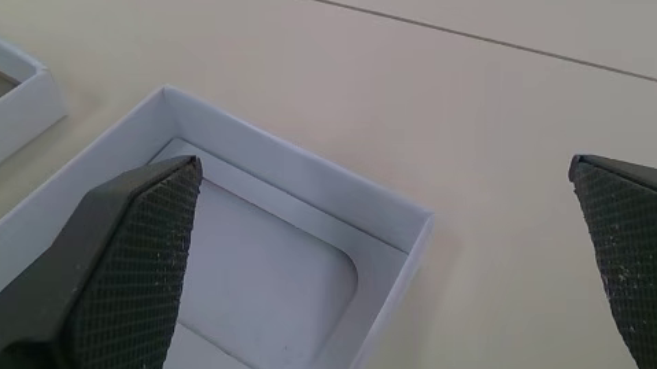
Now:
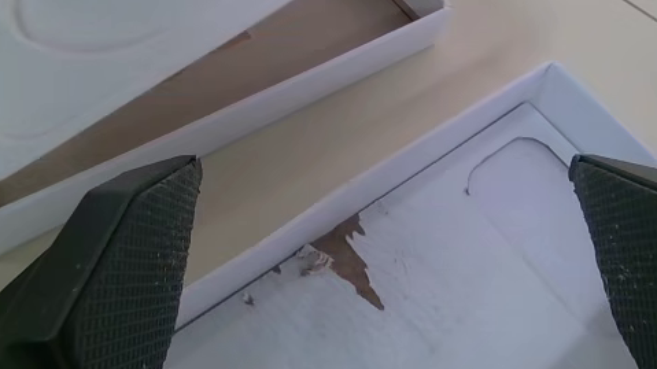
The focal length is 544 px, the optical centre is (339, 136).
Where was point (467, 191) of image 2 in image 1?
hidden
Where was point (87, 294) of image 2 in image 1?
on the gripper
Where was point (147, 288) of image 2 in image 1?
on the gripper
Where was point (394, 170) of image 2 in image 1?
hidden
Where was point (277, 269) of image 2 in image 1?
out of view
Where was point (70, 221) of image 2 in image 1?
on the gripper
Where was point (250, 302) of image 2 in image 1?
out of view
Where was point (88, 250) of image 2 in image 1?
on the gripper
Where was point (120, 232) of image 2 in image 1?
on the gripper
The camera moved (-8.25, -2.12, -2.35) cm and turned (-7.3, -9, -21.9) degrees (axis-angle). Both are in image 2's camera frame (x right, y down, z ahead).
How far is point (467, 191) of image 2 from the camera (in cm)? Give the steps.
In image 1: hidden, so can't triangulate
Depth by eye ~ 19.9 cm
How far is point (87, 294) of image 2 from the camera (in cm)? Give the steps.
In image 1: it moves with the camera, so can't triangulate
Depth by eye ~ 5.9 cm
